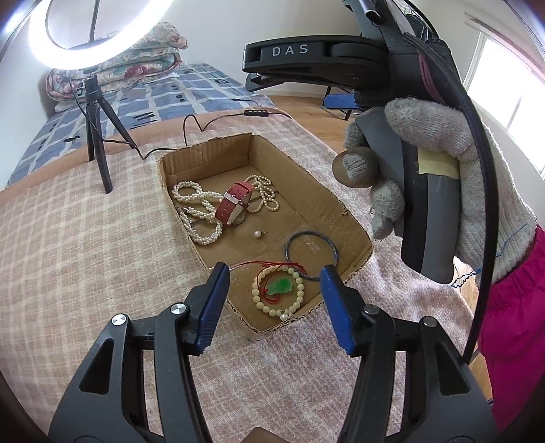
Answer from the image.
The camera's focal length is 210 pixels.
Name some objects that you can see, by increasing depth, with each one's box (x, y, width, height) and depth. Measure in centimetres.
pearl necklace: [252, 265, 53, 57], 20.0 cm
red wristwatch: [215, 182, 39, 43], 23.3 cm
pearl necklace: [172, 181, 51, 64], 27.6 cm
cardboard box: [159, 134, 213, 205], 32.3 cm
pearl necklace: [244, 175, 35, 38], 33.1 cm
bed: [7, 63, 267, 123], 71.4 cm

